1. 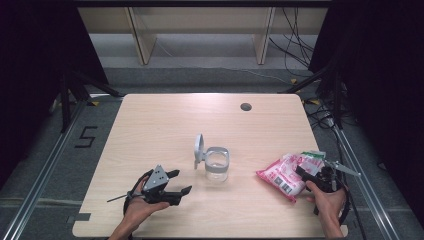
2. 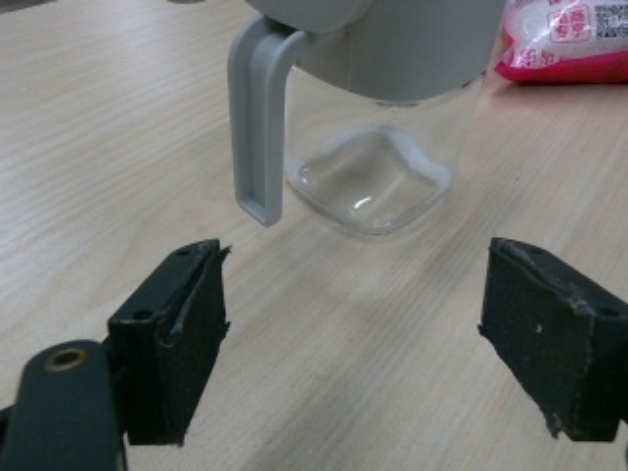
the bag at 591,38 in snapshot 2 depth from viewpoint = 11 inches
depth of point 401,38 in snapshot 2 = 5 inches
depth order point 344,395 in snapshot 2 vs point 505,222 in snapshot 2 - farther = Point 505,222 in snapshot 2
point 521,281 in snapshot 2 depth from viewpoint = 3 inches
